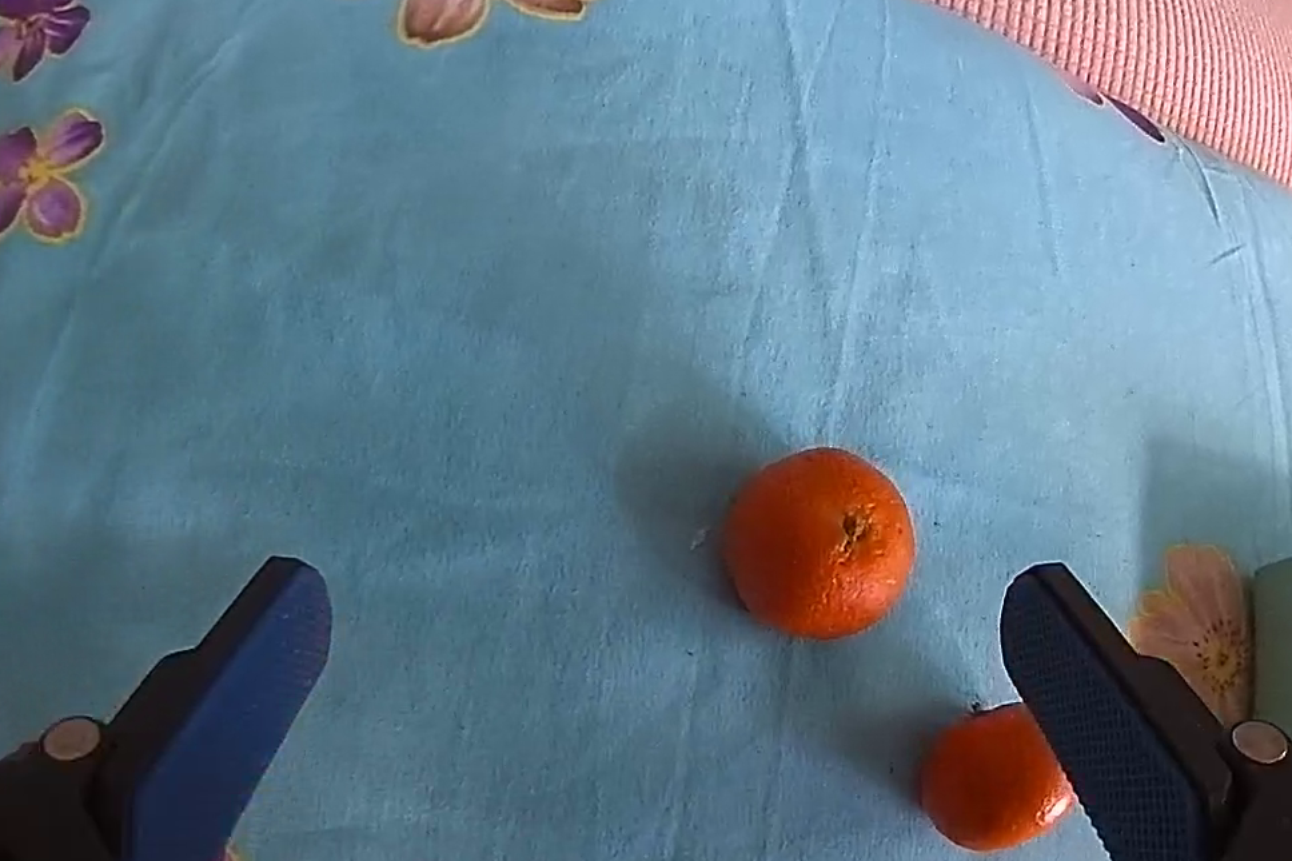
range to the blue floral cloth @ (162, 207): 16.6cm
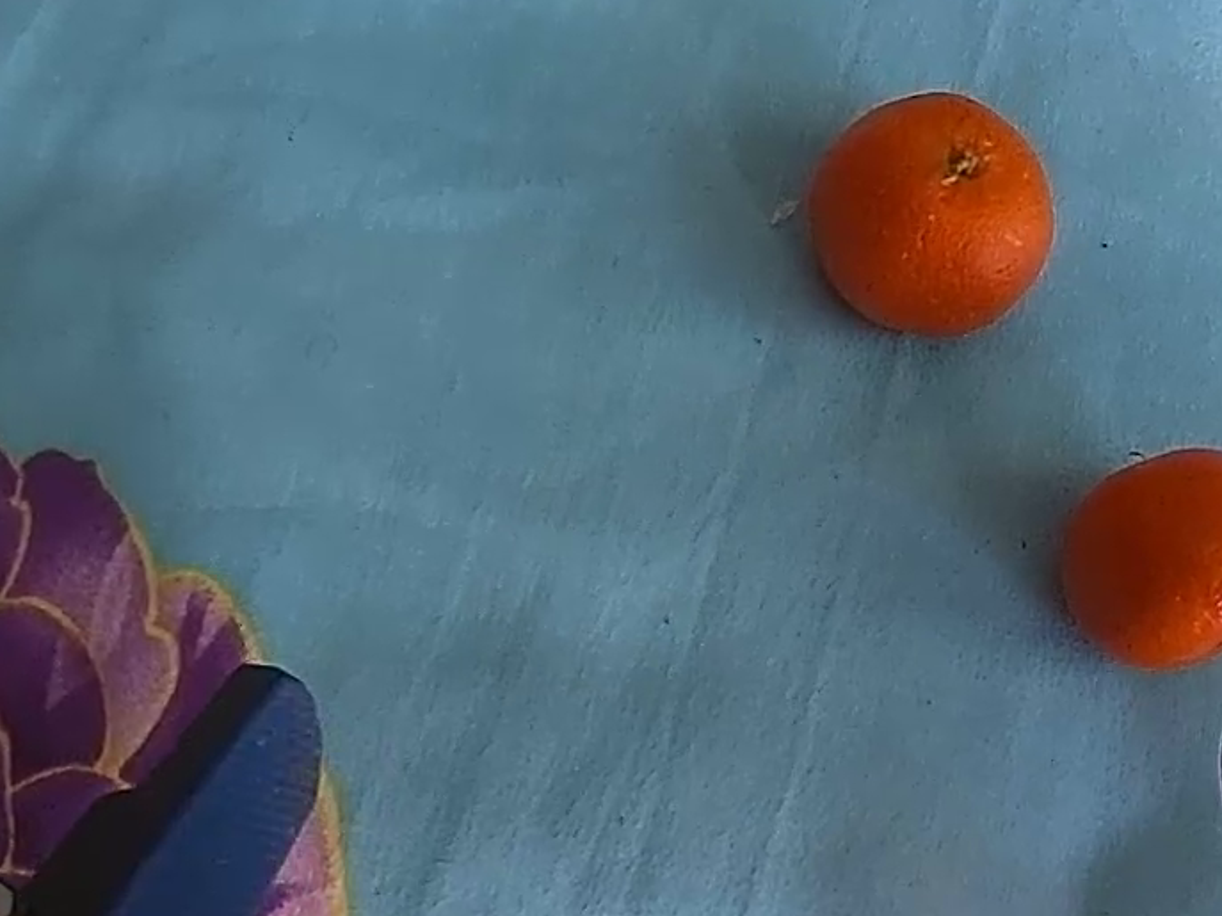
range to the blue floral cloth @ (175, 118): 16.8cm
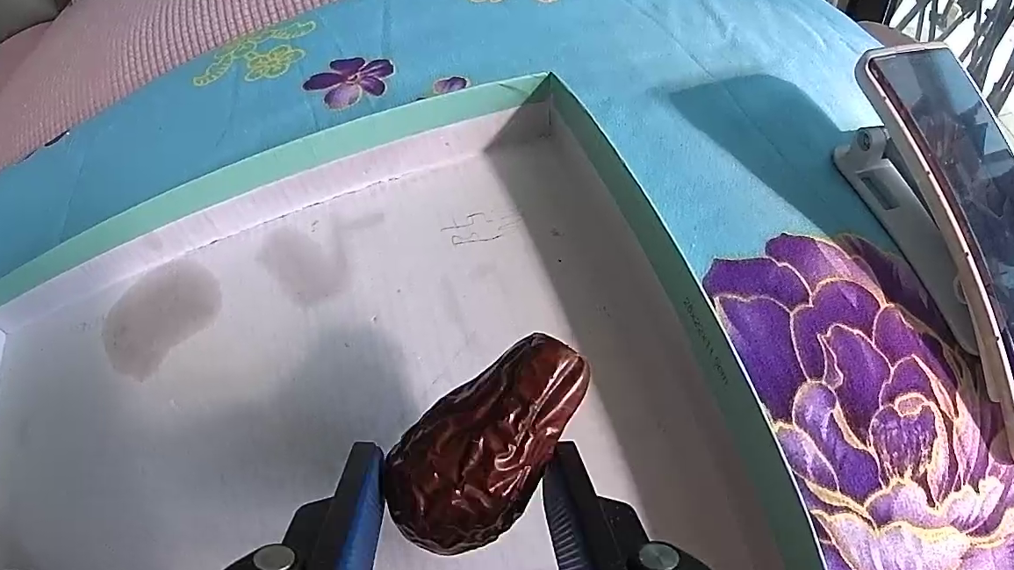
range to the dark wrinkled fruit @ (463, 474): 10.3cm
